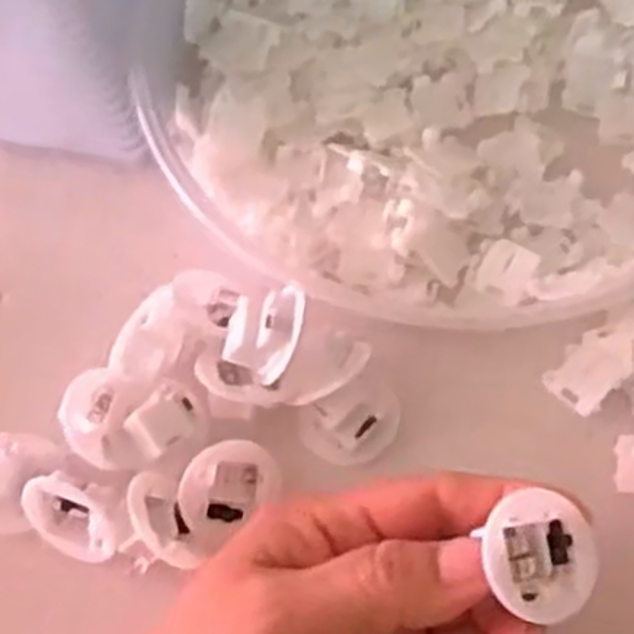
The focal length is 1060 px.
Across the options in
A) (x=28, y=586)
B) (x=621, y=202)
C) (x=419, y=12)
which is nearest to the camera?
(x=28, y=586)

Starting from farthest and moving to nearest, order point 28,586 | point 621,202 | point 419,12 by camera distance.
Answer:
1. point 419,12
2. point 621,202
3. point 28,586

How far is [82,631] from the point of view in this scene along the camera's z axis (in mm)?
324

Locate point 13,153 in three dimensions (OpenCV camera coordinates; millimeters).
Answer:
(-117, -63, 419)

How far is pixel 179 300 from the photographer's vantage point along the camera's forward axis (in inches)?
13.69

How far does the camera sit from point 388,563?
0.845 feet

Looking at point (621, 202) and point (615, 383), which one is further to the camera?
point (621, 202)

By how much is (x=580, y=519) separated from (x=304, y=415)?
0.356ft

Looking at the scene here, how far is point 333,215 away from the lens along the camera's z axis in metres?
0.364

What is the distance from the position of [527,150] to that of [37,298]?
18.3cm

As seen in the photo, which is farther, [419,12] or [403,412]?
[419,12]

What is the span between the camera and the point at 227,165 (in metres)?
0.386

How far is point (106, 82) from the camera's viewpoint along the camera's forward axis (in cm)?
37.5

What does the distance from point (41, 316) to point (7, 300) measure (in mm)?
13

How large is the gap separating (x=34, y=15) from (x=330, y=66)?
10.6 cm

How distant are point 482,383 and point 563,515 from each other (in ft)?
0.289

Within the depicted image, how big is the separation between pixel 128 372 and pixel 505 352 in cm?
12.4

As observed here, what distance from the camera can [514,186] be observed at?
1.246 ft

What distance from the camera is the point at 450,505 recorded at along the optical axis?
0.282 metres

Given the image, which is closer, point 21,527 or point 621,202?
point 21,527

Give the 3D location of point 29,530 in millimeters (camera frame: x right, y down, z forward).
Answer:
(-91, 68, 335)

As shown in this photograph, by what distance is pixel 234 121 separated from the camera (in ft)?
1.263

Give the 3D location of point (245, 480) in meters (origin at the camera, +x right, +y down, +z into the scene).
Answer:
(-0.023, 0.052, 0.336)
